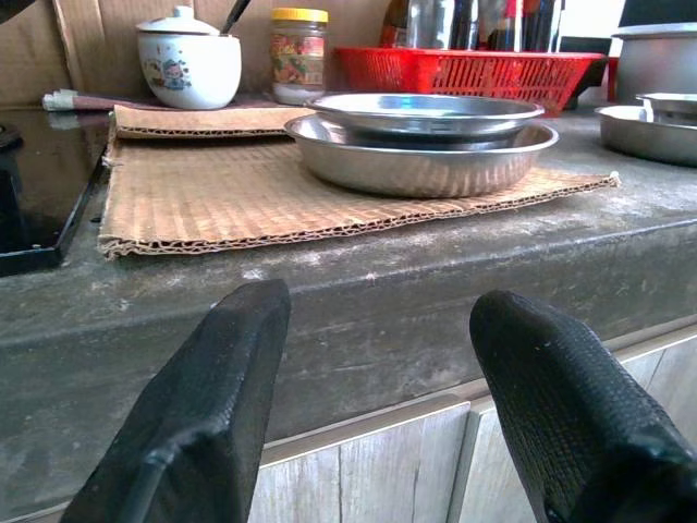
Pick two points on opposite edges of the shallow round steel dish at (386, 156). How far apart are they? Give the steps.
True size ≈ 12.8 cm
Edges: (302, 153), (533, 163)
Size in pixels = √((533 - 302)² + (163 - 153)²) = 231 px
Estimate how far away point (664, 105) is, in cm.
40.7
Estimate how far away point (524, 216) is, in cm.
23.0
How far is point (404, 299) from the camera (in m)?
0.18
